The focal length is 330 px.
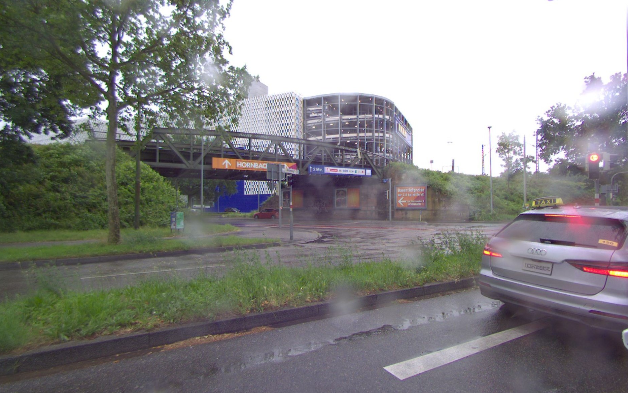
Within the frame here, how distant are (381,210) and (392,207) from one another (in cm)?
140

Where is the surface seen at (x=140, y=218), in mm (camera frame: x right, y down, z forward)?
(-11146, 1379, 21399)

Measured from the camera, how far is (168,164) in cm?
3064

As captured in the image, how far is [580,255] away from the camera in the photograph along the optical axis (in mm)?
3416

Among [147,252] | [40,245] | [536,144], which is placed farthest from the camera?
[536,144]

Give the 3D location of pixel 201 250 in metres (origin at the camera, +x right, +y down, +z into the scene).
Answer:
(-3.96, 1.83, 11.71)

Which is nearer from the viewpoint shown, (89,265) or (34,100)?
(89,265)

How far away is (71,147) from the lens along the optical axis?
25.7m

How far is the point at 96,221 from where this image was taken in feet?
64.9

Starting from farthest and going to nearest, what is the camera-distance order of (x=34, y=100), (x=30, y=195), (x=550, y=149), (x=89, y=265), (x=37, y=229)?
(x=550, y=149)
(x=30, y=195)
(x=37, y=229)
(x=34, y=100)
(x=89, y=265)

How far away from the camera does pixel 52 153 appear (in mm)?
24174

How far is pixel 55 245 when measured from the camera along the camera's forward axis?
11.1 meters

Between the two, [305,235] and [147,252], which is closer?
[147,252]

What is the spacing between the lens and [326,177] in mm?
46613

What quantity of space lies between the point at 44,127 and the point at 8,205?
629 cm

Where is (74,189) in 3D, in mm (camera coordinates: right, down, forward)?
(-15717, -456, 21963)

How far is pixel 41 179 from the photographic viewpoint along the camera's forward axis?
22369mm

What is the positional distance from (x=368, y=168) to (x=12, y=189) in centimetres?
3300

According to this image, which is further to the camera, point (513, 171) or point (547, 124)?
point (547, 124)

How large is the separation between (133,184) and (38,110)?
555 cm

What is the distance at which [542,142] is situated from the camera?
59.7m

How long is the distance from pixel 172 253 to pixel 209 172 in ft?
88.3

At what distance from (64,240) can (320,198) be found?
34783 millimetres
